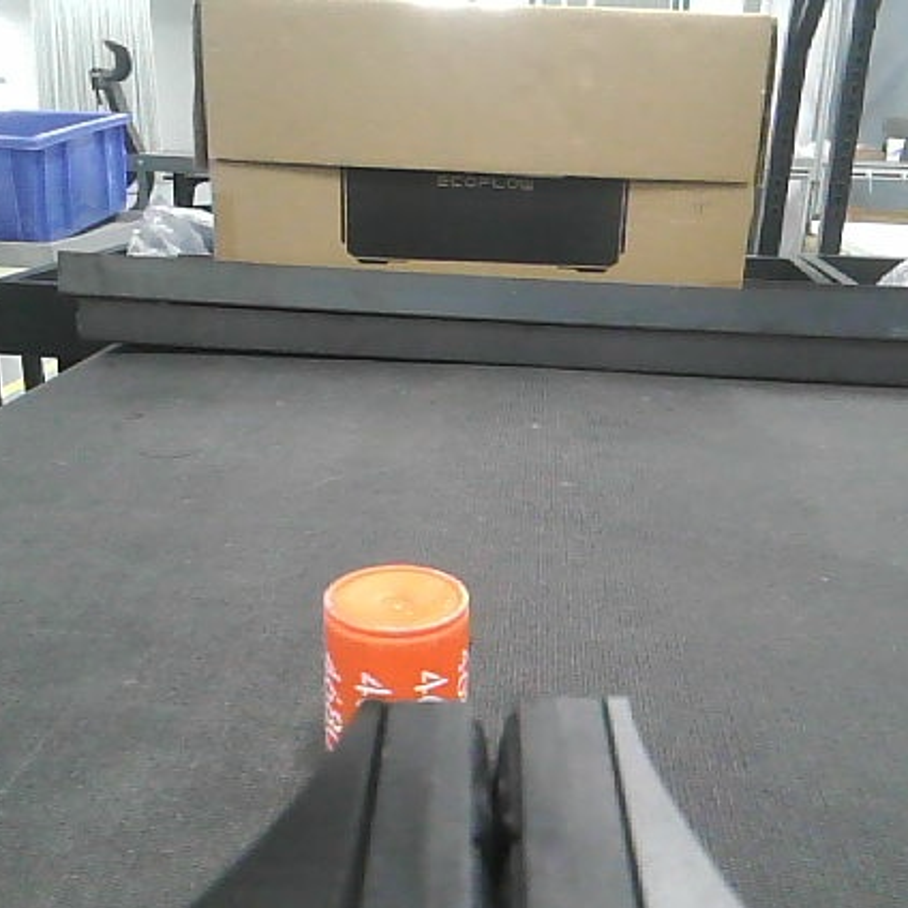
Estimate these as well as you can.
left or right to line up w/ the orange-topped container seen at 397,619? Left.
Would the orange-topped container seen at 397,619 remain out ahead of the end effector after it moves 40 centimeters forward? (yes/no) No.
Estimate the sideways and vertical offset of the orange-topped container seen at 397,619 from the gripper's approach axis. Left by 2.3 centimeters and down by 8.9 centimeters.
